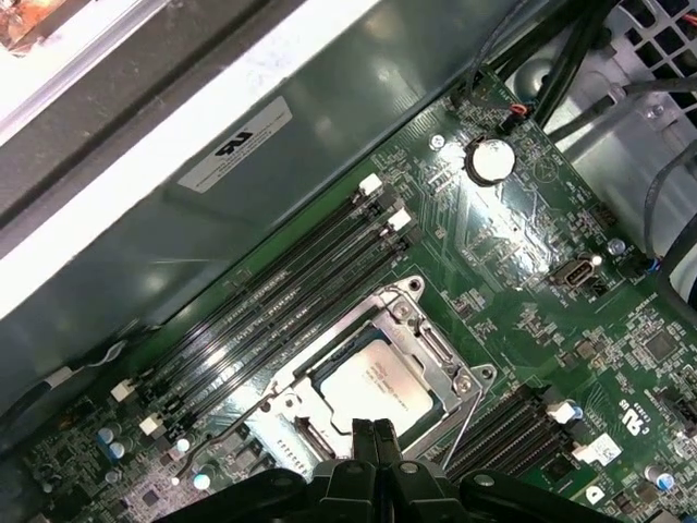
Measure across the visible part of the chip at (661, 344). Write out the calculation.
Actual span ~ 1.3 cm
Endpoints: (650, 353), (672, 337)
Apparent span = sqrt((672 - 650)**2 + (353 - 337)**2) = 27 px
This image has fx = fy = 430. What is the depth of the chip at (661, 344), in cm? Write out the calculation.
Distance = focal length * actual span / apparent span = 430 * 1.3 / 27 = 20.7 cm
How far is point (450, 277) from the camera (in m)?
0.210
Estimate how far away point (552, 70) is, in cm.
21.7
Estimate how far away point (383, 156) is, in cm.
20.9
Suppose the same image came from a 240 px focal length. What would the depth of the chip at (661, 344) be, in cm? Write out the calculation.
Distance = focal length * actual span / apparent span = 240 * 1.3 / 27 = 11.6 cm
